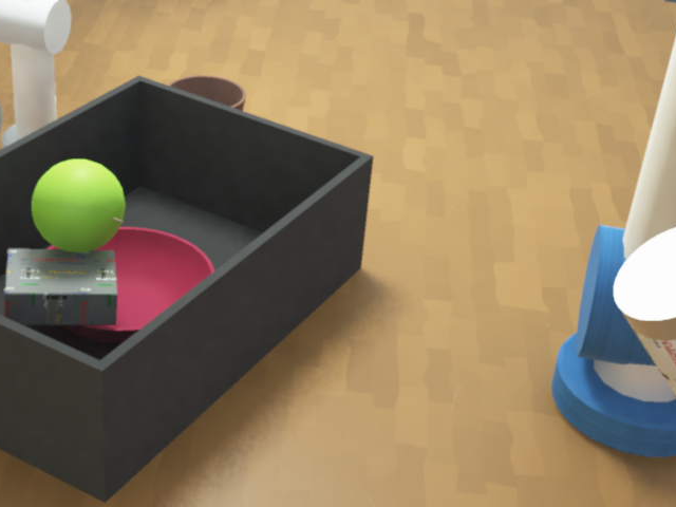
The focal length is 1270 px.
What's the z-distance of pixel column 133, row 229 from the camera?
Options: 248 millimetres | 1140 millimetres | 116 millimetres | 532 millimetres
1140 millimetres
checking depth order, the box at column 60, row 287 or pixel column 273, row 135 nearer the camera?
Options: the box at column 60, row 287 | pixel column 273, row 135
the box at column 60, row 287
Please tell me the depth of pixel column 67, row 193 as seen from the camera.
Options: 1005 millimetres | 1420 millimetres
1005 millimetres
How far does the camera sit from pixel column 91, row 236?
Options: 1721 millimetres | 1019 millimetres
1019 millimetres
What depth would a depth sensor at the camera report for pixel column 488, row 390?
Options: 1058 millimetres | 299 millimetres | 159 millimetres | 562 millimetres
1058 millimetres
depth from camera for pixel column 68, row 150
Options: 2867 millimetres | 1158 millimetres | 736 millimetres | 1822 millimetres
1158 millimetres
